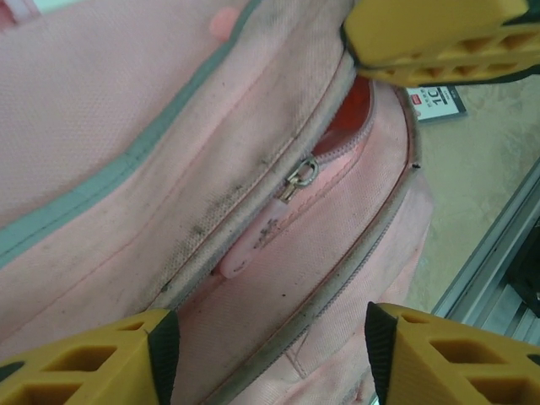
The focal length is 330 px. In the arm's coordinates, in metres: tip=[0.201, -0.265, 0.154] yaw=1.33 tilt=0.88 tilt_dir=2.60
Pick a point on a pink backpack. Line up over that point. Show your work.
Pink backpack: pixel (276, 263)
Spot straight below the gripper: (260, 325)
Gap right in the image ≈ 0.005 m
Gap up in the image ≈ 0.020 m
Image right, in the arm's axes = (cos(yaw), sin(yaw)) = (cos(1.33), sin(1.33)) = (0.238, 0.971)
Image up, in the arm's axes = (-sin(yaw), cos(yaw)) = (-0.971, 0.238)
Move = gap right · image right + gap up · image up = 0.005 · (0.238, 0.971) + 0.020 · (-0.971, 0.238) = (-0.018, 0.010) m
Goal = tip + move = (0.201, -0.265) + (-0.018, 0.010) = (0.183, -0.255) m
Length of the move = √((-0.018)² + 0.010²) = 0.021 m
Lined up before moving (within 0.02 m)? 0.021 ≥ 0.02, so no
